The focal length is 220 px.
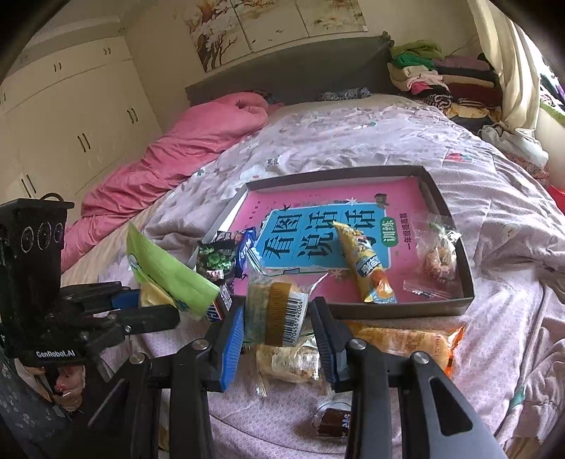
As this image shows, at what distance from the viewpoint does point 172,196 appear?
550mm

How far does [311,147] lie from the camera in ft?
1.727

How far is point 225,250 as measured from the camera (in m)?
0.222

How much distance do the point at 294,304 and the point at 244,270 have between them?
15.7 cm

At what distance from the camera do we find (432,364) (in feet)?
0.188

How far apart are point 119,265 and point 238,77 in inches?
84.98

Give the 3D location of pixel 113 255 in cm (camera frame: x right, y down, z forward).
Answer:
(-43.3, 2.2, 44.3)

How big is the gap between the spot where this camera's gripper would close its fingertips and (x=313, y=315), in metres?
0.030

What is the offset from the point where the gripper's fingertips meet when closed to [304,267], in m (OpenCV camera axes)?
(0.026, -0.014, 0.103)

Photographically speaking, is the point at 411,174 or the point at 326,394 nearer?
the point at 326,394

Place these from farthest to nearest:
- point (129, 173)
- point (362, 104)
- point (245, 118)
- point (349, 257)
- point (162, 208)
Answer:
point (362, 104), point (245, 118), point (129, 173), point (162, 208), point (349, 257)

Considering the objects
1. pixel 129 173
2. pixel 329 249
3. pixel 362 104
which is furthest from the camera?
pixel 362 104

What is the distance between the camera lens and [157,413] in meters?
0.051

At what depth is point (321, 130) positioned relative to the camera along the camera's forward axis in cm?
63.5

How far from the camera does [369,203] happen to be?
0.274 m

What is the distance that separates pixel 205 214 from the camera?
35.2cm

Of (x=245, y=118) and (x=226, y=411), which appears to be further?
(x=245, y=118)

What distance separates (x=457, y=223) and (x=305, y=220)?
0.201 meters

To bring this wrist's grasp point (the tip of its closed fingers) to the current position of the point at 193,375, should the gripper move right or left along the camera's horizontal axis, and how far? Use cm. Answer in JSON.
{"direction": "left", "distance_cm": 3.1}

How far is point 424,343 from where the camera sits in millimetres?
115

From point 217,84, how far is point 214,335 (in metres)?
2.469

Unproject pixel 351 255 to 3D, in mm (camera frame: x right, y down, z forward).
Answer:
(67, 8, 195)

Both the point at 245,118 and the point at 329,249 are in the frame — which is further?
the point at 245,118

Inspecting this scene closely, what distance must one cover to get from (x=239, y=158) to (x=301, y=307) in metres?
0.626

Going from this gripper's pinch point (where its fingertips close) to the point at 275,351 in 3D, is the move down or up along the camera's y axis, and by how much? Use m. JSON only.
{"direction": "down", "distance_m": 0.044}

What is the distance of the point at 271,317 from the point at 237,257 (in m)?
0.145

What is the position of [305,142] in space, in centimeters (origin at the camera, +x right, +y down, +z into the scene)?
(7.4, -29.6, 56.1)
